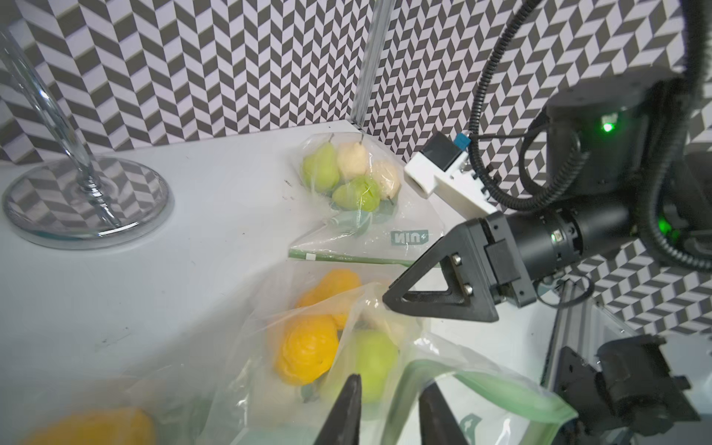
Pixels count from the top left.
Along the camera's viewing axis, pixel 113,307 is 0.268 m out.
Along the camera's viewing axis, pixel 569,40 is 0.426 m out.
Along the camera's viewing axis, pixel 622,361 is 0.279 m out.
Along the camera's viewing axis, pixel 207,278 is 0.320 m out.
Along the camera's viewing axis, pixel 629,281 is 0.509 m out.
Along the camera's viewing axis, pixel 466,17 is 0.503 m out.
